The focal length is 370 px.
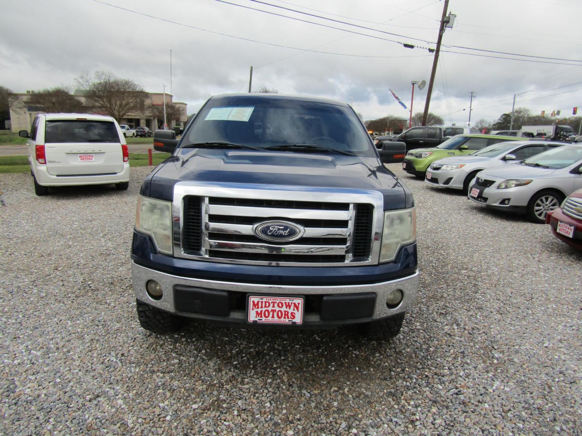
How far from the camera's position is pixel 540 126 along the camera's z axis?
50.0 m

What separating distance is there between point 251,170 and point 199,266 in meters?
0.65

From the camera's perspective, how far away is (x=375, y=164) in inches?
119

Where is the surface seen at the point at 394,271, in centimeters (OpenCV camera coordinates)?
(62, 32, 222)

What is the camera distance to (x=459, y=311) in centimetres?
340

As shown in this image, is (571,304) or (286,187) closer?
(286,187)

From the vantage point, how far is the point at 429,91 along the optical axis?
20938 millimetres

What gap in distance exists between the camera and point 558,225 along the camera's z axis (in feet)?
16.2

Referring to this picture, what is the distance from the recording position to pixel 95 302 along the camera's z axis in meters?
3.32

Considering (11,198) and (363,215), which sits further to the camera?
(11,198)

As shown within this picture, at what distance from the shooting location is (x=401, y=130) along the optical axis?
25734mm

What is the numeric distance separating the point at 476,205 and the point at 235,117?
7.21 metres

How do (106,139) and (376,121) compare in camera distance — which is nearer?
(106,139)

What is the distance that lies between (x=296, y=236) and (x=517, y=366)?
1880 millimetres

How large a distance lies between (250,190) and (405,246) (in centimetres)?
102

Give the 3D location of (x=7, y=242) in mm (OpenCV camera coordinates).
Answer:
(-3807, 323, 5023)

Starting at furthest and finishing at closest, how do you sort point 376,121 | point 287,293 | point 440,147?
point 376,121 > point 440,147 > point 287,293

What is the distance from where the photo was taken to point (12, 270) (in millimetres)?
4008

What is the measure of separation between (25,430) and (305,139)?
2653mm

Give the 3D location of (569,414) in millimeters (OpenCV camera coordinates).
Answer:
(1599, 1130, 2146)

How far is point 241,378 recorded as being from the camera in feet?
7.75

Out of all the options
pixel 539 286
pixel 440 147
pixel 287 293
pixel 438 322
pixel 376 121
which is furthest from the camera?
pixel 376 121

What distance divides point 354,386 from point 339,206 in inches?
45.2
